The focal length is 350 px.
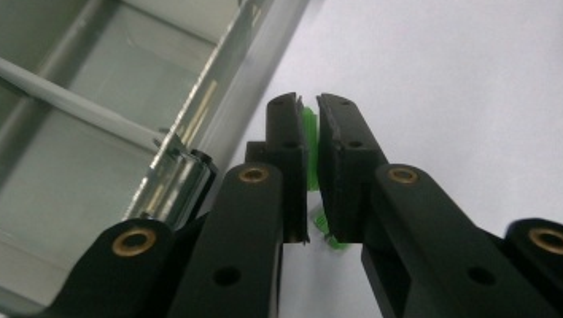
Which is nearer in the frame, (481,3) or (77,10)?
(77,10)

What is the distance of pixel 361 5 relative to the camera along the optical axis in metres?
0.149

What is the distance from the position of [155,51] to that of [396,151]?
0.103 m

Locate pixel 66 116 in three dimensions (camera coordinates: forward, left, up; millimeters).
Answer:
(124, 78, 15)

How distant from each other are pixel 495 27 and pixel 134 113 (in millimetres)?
163

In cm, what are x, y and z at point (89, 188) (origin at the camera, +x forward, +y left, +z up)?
(12.1, 6.7, -1.0)

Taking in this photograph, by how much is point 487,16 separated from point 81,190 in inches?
7.34

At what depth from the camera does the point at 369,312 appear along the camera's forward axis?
0.125 metres

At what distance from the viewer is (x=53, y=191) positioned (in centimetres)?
12.0

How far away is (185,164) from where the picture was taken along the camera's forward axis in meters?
0.093

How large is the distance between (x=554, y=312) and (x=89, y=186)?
12.9 cm

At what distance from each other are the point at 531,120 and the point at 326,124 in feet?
0.374

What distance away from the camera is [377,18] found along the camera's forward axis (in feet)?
0.489

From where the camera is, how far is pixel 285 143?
8.1cm

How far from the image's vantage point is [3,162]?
0.119 meters

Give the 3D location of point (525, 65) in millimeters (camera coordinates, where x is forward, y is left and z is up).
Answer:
(154, -112, 43)

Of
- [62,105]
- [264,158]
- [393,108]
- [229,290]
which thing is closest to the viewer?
[229,290]

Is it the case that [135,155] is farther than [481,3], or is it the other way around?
[481,3]

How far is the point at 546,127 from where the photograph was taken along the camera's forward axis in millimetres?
149

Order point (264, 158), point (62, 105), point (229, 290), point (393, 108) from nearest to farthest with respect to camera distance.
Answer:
1. point (229, 290)
2. point (264, 158)
3. point (62, 105)
4. point (393, 108)

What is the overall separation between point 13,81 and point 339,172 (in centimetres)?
10.2

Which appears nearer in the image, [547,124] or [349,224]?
[349,224]

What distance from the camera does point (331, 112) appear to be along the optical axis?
94 mm
